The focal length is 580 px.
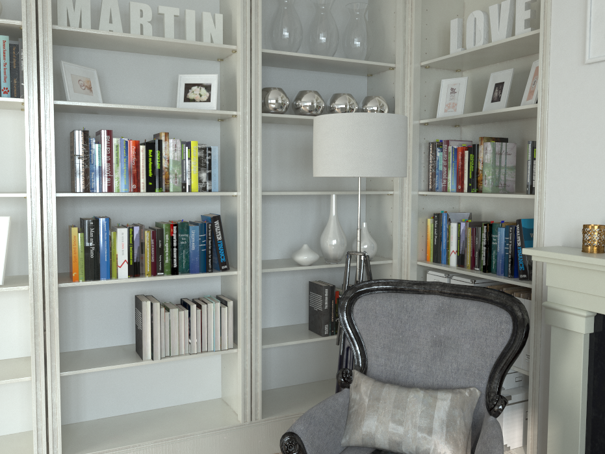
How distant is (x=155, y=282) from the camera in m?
3.12

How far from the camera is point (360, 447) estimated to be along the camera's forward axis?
7.34ft

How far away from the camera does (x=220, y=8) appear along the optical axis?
3.15 metres

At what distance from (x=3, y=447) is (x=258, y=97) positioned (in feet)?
6.79

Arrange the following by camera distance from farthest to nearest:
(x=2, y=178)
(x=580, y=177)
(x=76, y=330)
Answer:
(x=76, y=330) → (x=2, y=178) → (x=580, y=177)

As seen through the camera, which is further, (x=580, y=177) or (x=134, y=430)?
(x=134, y=430)

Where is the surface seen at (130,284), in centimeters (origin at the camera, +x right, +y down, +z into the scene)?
(-91, 30, 306)

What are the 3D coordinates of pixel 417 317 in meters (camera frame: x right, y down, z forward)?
(0.48, 0.37, 2.40)

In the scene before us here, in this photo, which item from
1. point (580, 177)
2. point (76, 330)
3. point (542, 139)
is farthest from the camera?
point (76, 330)

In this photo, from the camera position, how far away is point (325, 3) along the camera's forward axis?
3.25 metres

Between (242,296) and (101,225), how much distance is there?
30.4 inches

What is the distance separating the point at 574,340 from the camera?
221 centimetres

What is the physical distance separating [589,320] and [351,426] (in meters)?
0.98

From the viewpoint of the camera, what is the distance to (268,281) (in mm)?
3420

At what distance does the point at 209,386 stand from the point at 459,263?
156 cm

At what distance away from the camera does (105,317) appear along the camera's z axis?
301 cm

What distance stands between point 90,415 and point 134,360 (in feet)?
1.60

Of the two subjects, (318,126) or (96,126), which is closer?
(318,126)

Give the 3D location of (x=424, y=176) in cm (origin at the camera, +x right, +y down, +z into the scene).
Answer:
(72, -29, 338)

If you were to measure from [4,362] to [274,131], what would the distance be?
6.06ft

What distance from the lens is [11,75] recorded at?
2.46m

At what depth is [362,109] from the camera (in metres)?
3.30

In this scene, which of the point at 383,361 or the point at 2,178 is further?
the point at 2,178
